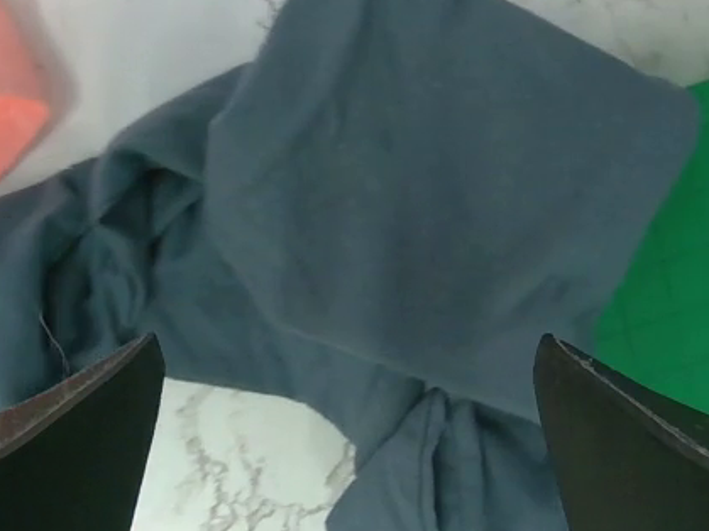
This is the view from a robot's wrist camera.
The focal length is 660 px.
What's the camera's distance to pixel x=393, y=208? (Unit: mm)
Estimated at 218 mm.
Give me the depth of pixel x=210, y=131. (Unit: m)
Roughly 0.219 m.
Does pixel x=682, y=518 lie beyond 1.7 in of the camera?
Yes
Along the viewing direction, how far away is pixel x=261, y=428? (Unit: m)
0.308 m.
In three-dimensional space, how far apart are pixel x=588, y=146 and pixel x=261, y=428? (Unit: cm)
It comes to 18.9 cm.
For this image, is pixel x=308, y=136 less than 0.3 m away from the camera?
Yes
